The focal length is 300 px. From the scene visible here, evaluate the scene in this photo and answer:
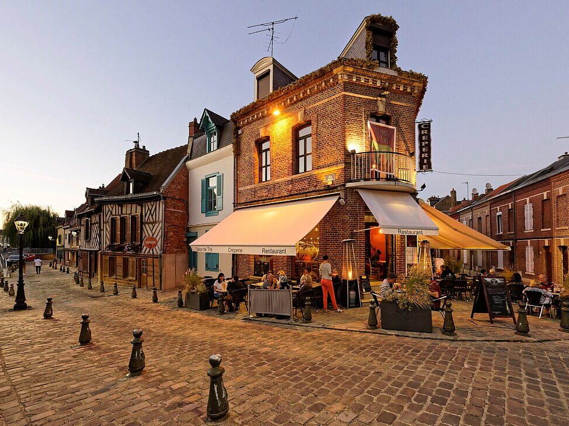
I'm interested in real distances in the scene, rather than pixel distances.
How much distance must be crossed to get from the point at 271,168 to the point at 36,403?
10089 millimetres

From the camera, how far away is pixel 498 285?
7.41 meters

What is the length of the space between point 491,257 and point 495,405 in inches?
986

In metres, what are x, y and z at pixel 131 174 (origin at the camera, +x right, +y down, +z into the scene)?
(-9.48, -2.42, 18.70)

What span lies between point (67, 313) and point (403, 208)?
40.1ft

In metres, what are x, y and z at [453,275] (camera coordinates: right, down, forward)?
(6.61, 2.44, 11.38)

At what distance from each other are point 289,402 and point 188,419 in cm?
129

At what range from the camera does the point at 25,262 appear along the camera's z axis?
126 feet

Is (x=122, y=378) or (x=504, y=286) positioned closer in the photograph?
(x=122, y=378)

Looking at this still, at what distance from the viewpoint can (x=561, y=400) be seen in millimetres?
3742

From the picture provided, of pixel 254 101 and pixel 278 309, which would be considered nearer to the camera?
pixel 278 309

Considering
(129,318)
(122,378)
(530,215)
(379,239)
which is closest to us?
(122,378)

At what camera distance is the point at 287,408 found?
12.5ft

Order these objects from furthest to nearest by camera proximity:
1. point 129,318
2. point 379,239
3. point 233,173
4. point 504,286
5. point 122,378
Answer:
point 233,173 > point 379,239 > point 129,318 > point 504,286 > point 122,378

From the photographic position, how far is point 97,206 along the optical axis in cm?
2100

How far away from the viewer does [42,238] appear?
147ft

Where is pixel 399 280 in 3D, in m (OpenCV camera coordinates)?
(3.89, 2.28, 9.85)

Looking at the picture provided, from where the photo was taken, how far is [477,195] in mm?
34544

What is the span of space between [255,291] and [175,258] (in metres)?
9.44

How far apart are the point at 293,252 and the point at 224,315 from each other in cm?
314

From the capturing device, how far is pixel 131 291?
53.1 ft

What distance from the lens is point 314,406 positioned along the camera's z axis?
3.83 metres

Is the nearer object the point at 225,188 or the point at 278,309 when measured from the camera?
the point at 278,309
